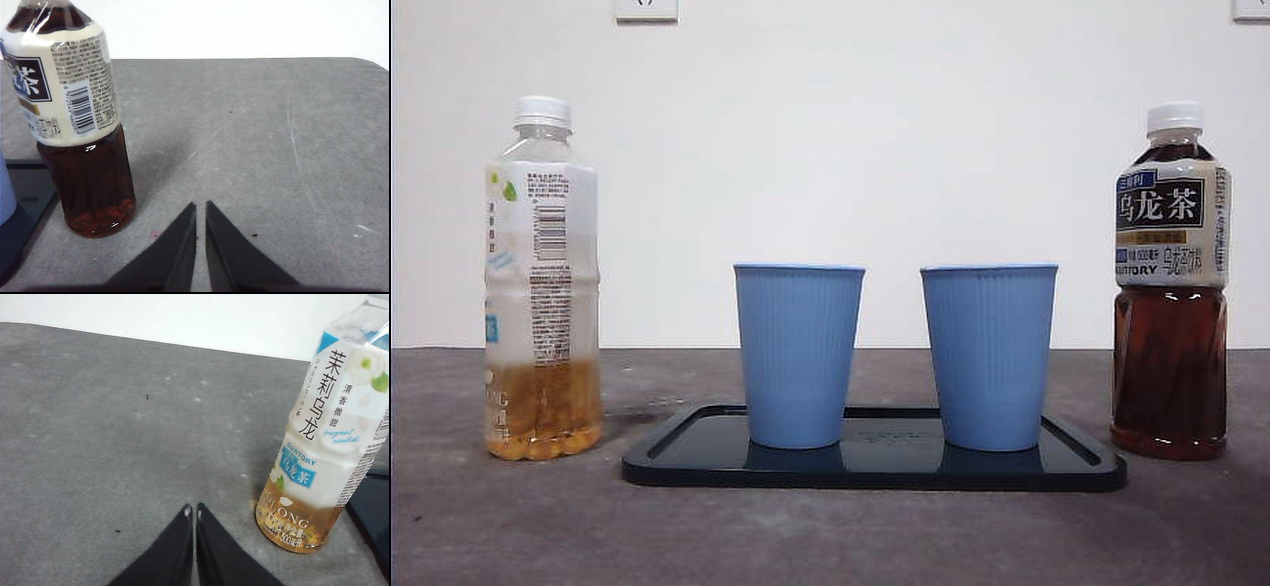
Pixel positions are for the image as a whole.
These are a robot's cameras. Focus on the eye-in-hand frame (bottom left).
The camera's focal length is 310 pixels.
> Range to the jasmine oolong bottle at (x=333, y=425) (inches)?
Maybe 7.5 in.
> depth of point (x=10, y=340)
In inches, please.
22.8 in or so.
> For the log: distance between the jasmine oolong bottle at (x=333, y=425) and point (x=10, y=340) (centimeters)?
That's roughly 60.4 cm.
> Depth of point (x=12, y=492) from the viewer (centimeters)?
Roughly 27.4 cm.
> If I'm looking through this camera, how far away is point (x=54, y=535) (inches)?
Approximately 9.6 in.
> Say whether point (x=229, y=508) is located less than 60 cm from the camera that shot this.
yes
